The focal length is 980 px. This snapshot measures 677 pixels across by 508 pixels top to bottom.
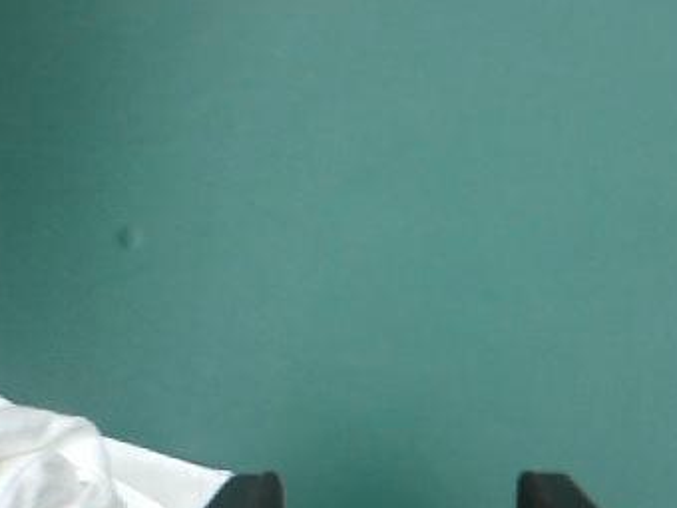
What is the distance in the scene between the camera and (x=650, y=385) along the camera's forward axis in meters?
0.237

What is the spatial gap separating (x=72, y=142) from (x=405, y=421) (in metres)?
0.109

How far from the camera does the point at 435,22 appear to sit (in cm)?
26.0

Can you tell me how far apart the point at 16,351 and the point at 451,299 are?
10.6cm

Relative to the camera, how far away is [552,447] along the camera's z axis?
233 millimetres

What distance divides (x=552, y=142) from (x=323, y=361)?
0.267 feet

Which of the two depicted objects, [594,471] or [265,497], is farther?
[594,471]

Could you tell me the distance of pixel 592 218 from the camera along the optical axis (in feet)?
0.810

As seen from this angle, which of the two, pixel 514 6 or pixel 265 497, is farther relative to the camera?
pixel 514 6

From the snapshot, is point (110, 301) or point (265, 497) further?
point (110, 301)

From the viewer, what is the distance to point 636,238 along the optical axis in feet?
0.805

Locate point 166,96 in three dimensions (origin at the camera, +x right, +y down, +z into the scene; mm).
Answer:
(-44, -40, 255)

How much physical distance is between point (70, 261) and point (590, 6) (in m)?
0.149

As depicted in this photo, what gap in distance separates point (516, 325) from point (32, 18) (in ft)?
0.482

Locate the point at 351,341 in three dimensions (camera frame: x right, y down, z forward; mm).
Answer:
(3, 21, 240)

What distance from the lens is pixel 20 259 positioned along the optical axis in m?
0.245

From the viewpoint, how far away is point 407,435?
0.770 ft

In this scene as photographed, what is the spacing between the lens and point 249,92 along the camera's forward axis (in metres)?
0.256

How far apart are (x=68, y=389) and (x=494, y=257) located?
10.8 cm

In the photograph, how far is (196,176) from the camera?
9.82 inches

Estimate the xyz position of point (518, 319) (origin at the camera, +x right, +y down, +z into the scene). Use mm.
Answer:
(45, 16, 241)
